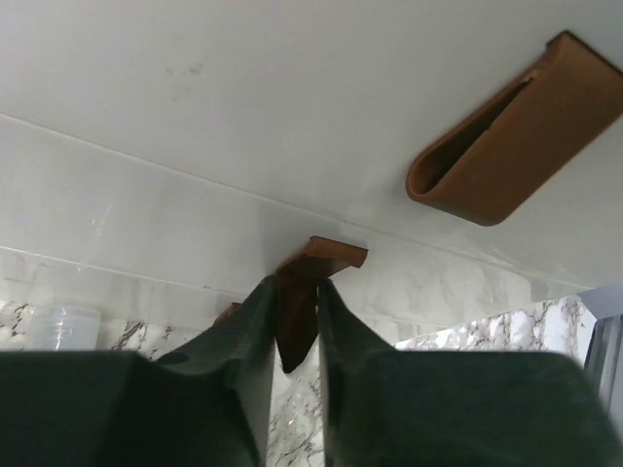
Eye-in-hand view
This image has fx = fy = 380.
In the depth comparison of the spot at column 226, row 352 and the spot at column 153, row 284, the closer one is the spot at column 226, row 352.
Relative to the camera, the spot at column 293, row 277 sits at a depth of 13.3 centimetres.
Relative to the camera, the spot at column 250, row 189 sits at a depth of 9.2 centimetres.
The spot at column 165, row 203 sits 9.9 centimetres from the camera.
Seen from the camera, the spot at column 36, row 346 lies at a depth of 16.3 centimetres.
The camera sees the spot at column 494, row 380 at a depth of 3.2 centimetres.
